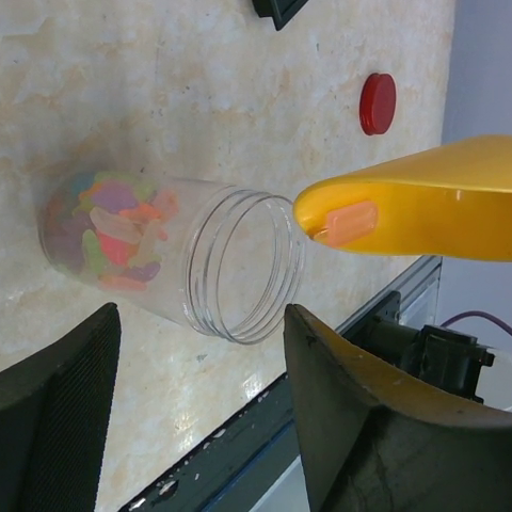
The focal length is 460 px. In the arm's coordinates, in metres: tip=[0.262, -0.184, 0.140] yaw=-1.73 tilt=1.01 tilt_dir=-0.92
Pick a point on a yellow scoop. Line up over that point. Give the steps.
Yellow scoop: pixel (453, 210)
Where the gripper would land: (18, 258)
Gap right in the image ≈ 0.101 m
Gap up in the image ≈ 0.030 m
Image right, in the arm's axes = (cos(yaw), sin(yaw)) = (cos(-1.73), sin(-1.73)) = (-0.159, -0.987)
Image up, in the arm's axes = (-sin(yaw), cos(yaw)) = (0.987, -0.159)
Move = gap right × image right + gap up × image up = 0.101 × (-0.159, -0.987) + 0.030 × (0.987, -0.159) = (0.014, -0.104) m
Target = tip + move = (0.262, -0.184) + (0.014, -0.104) = (0.276, -0.288) m
Distance to move = √(0.014² + (-0.104)²) = 0.105 m
Lined up already (within 0.02 m)? 0.105 ≥ 0.02, so no
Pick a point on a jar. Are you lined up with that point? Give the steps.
Jar: pixel (184, 244)
Where the gripper would land: (18, 258)
Gap right in the image ≈ 0.024 m
Gap up in the image ≈ 0.016 m
Image right, in the arm's axes = (cos(yaw), sin(yaw)) = (cos(-1.73), sin(-1.73)) = (-0.159, -0.987)
Image up, in the arm's axes = (-sin(yaw), cos(yaw)) = (0.987, -0.159)
Move = gap right × image right + gap up × image up = 0.024 × (-0.159, -0.987) + 0.016 × (0.987, -0.159) = (0.012, -0.026) m
Target = tip + move = (0.262, -0.184) + (0.012, -0.026) = (0.274, -0.210) m
Distance to move = √(0.012² + (-0.026)²) = 0.029 m
Lined up (within 0.02 m)? 0.029 ≥ 0.02, so no
